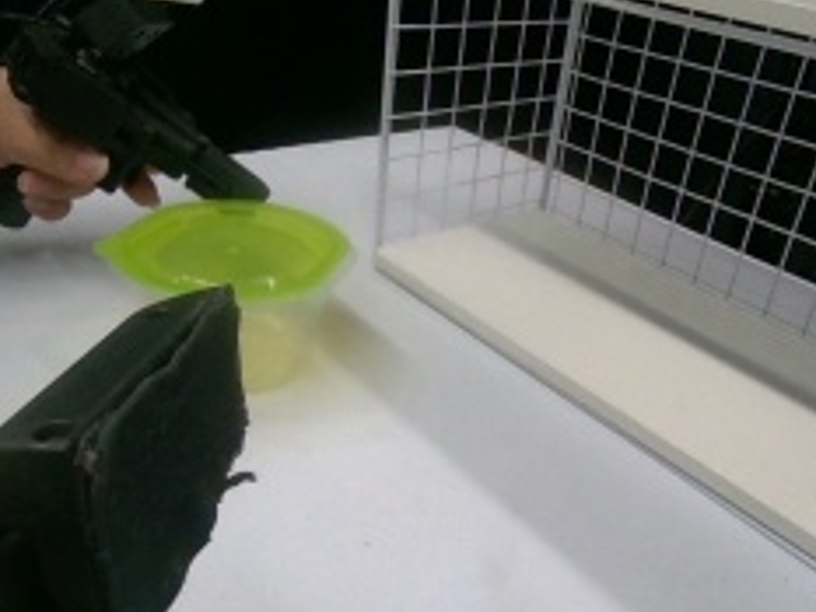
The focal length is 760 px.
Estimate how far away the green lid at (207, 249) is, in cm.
34.1
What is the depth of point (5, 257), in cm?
44.4
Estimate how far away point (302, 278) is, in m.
0.344
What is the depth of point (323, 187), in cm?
60.2
